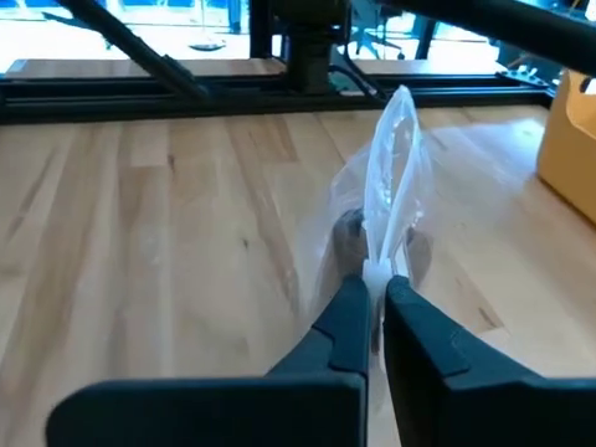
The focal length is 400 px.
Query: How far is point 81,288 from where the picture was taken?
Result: 27.9 cm
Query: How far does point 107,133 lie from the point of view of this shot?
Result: 43.0 cm
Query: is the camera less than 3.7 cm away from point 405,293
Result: no
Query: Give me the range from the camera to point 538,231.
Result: 34.6 cm
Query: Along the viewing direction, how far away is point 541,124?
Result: 51.6 cm
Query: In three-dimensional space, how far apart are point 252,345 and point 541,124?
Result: 49.4 cm
